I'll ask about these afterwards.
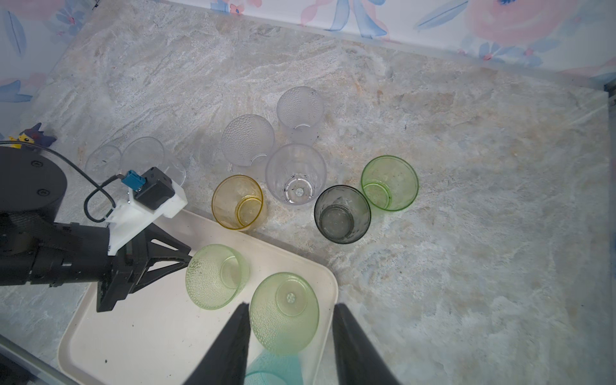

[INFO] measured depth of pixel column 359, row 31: 0.474 meters
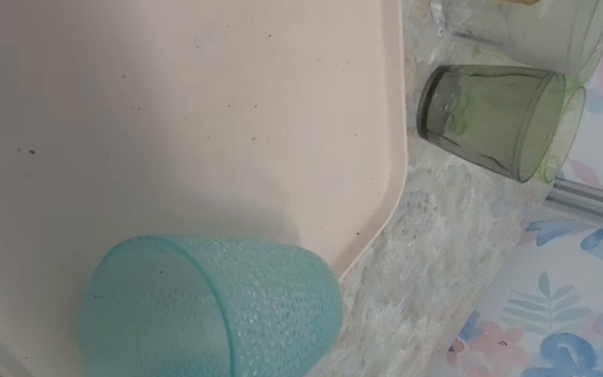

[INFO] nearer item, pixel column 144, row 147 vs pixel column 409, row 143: pixel column 144, row 147
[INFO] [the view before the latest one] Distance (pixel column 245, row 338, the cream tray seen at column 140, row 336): 0.371 meters
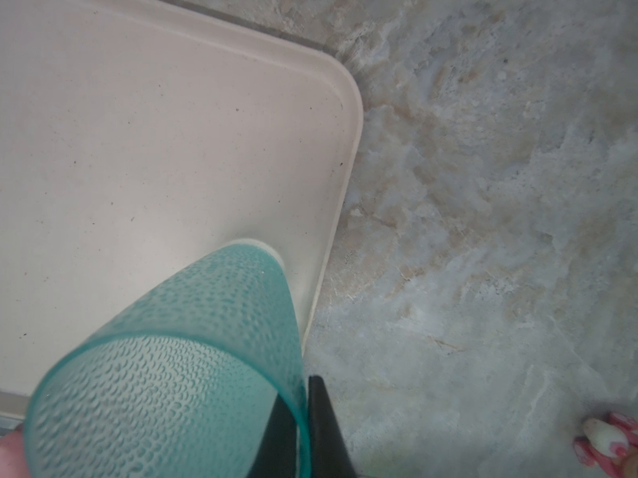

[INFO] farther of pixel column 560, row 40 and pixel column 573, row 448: pixel column 573, row 448
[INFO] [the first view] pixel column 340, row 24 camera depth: 0.473 meters
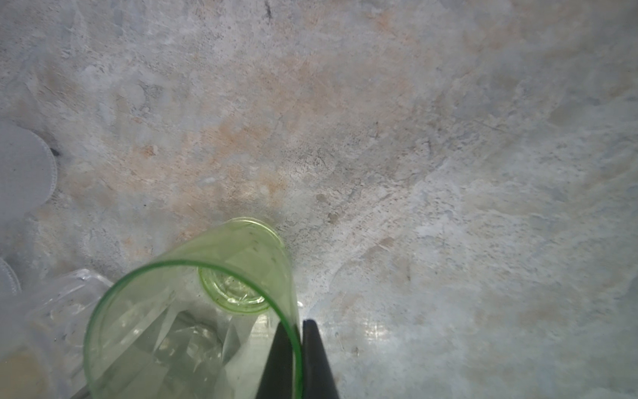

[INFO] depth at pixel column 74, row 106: 0.147 meters
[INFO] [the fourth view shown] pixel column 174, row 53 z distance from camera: 0.141 meters
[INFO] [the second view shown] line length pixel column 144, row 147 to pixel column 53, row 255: 0.054 meters
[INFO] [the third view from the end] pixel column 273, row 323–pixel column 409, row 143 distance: 0.251 meters
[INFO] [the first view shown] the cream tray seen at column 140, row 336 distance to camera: 0.337 meters
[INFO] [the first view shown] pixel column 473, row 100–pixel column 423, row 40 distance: 0.158 meters
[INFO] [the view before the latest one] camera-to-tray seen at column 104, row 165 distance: 0.163 meters
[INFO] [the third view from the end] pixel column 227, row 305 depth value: 0.173 meters
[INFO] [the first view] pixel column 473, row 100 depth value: 0.394 meters
